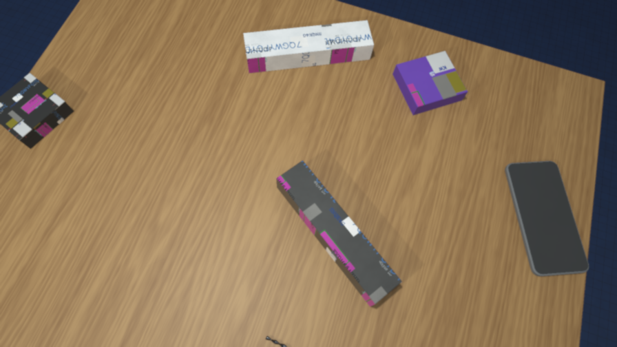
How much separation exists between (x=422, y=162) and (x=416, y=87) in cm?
11.1

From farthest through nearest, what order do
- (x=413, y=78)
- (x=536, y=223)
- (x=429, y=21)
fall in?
(x=429, y=21)
(x=413, y=78)
(x=536, y=223)

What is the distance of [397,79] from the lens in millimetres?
666

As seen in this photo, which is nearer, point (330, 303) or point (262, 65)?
point (330, 303)

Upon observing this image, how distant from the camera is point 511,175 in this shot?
0.61m

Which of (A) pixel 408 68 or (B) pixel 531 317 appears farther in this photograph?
(A) pixel 408 68

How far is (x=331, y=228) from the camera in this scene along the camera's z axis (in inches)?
21.47

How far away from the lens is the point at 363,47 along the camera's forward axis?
655 mm

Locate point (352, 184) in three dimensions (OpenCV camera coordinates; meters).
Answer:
(0.061, 0.016, 0.608)

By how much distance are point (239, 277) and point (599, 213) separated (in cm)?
157.2

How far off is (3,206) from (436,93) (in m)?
0.62

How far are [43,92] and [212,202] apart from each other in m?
0.28

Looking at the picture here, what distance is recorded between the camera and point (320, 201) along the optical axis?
1.830 ft

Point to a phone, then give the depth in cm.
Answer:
(545, 219), 59.4 cm

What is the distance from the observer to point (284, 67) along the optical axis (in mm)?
669

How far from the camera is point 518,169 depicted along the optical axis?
619 mm

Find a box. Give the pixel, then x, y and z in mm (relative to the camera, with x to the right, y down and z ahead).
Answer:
(429,82), at (179, -134, 645)

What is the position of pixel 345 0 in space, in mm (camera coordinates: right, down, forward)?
(163, -768, 1924)

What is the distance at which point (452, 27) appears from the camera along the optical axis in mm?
1896
